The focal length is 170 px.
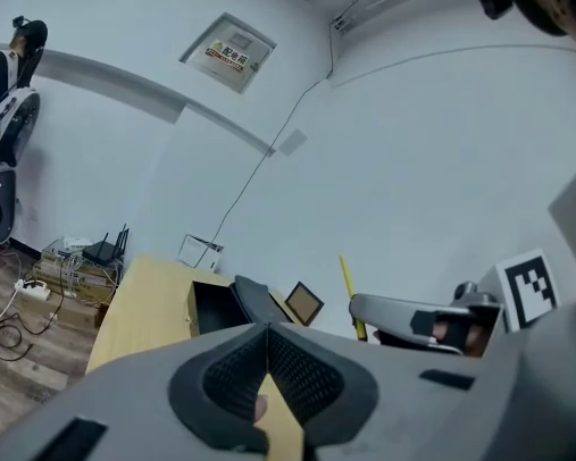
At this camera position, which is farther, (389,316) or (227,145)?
(227,145)

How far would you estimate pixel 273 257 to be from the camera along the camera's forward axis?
2.964ft

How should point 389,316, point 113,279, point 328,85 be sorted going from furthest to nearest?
1. point 328,85
2. point 113,279
3. point 389,316

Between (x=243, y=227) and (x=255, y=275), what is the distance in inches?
15.56

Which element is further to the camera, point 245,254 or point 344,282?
point 245,254

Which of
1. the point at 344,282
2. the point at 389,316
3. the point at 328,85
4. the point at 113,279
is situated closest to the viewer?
the point at 389,316

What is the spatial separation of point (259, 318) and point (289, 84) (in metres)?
1.430

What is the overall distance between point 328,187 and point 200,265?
91.8 centimetres

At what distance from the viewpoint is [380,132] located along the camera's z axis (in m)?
0.672

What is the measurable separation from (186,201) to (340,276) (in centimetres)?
97.5

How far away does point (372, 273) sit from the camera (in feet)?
1.714

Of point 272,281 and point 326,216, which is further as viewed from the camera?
point 272,281

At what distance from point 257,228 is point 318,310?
2.290 ft

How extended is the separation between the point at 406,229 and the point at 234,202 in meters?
0.991

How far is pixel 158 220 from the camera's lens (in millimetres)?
906

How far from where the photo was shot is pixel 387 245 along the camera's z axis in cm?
51.6

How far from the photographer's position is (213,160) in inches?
38.80

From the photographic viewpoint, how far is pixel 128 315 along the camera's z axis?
0.234 m

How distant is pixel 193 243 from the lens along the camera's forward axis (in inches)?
41.10

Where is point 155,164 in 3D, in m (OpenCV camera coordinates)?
(-0.786, -0.414, 0.814)

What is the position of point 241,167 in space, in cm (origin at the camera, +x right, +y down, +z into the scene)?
(-30.7, -43.1, 109.3)

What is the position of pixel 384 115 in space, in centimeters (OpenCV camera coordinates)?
(46.0, -53.0, 67.6)

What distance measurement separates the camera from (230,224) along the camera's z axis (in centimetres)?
115.7
